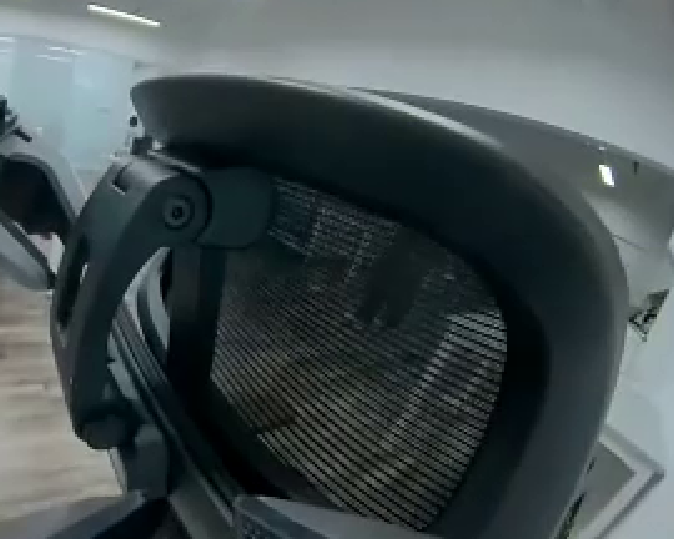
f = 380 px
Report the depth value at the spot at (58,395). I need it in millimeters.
1122 millimeters
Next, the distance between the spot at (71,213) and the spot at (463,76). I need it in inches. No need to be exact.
161 inches
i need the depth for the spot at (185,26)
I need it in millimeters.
4759 millimeters
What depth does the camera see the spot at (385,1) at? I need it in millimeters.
3866 millimeters
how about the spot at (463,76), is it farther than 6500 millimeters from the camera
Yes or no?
No
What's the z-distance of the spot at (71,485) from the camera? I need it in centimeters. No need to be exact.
83 centimeters
